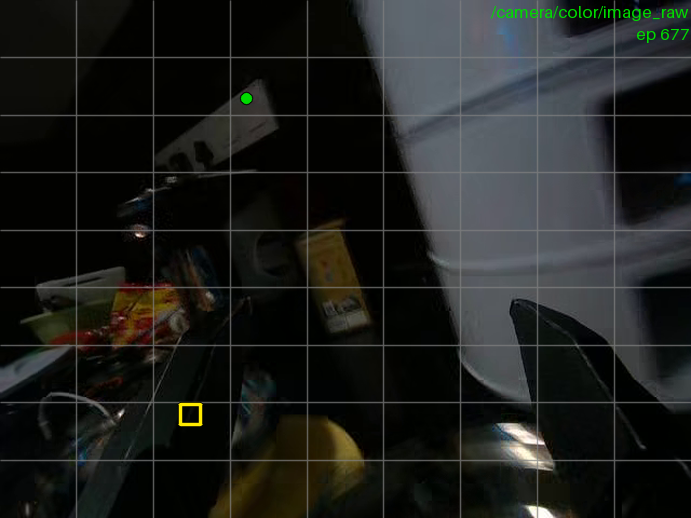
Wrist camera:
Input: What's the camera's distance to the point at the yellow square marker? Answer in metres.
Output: 0.070 meters
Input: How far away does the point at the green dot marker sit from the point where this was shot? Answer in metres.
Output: 0.702 meters
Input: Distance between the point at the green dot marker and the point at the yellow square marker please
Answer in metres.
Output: 0.699 meters
